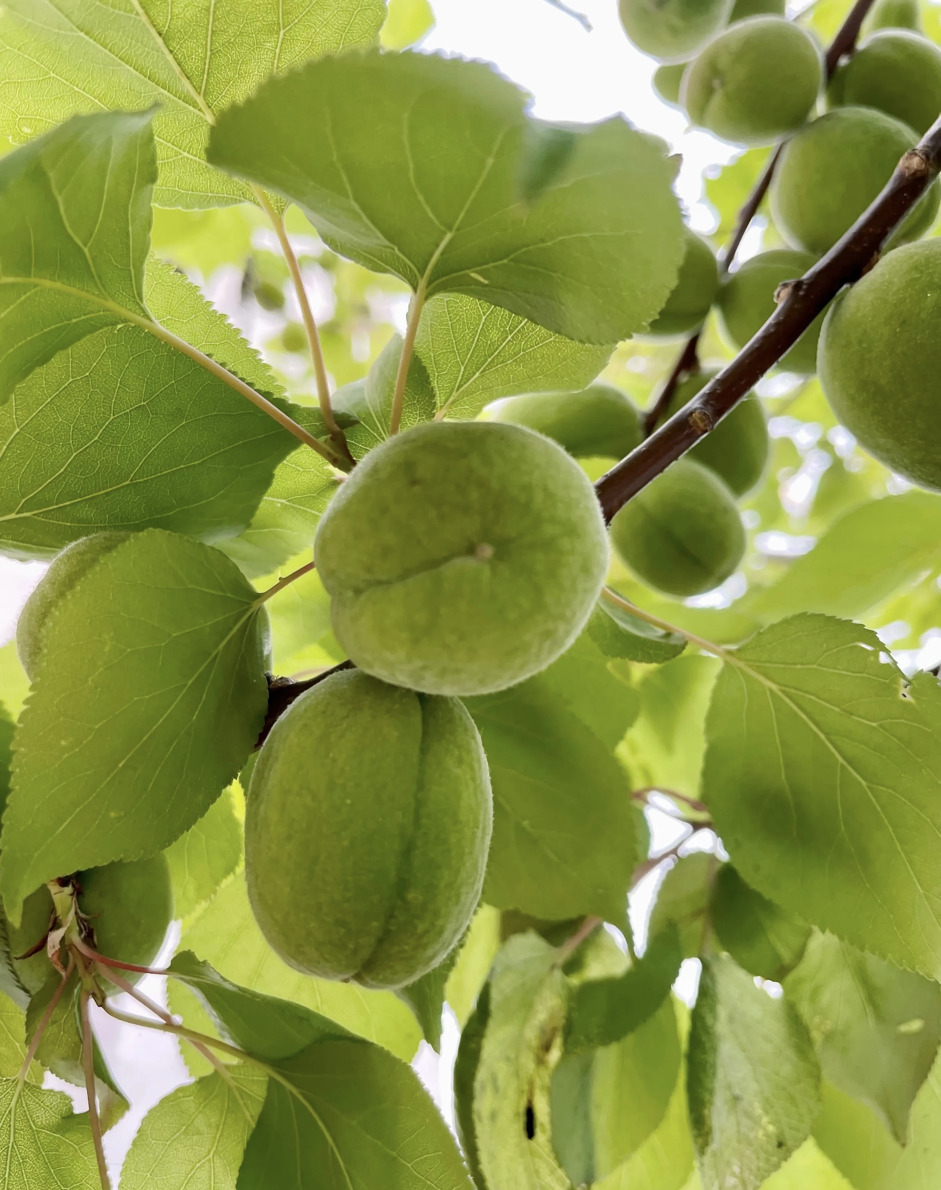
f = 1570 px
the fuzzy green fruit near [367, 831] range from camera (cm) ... 20.4
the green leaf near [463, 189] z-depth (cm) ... 19.2
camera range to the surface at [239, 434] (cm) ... 23.2
